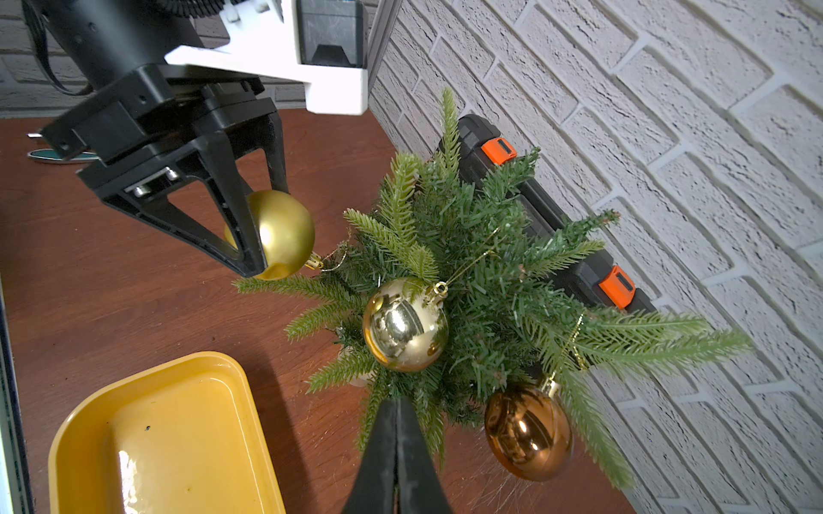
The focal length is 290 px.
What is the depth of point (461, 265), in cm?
19.5
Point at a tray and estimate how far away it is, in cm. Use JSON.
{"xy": [158, 446], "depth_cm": 33.3}
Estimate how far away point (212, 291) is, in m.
0.430
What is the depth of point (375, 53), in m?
0.789
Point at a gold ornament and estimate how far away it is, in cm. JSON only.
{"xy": [530, 437], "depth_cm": 16.2}
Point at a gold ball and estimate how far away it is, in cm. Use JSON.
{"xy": [404, 316], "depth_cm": 17.9}
